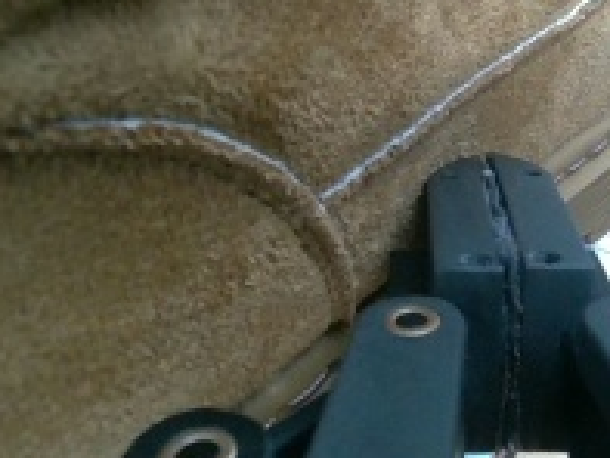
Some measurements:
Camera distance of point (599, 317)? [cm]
Roughly 6.9 cm.
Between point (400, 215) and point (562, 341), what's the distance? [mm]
Roughly 29 mm.
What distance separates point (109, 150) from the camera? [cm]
Roughly 7.1 cm.
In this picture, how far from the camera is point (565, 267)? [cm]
Roughly 7.6 cm.
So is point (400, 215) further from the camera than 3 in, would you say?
Yes.
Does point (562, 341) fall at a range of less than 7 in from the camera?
Yes.
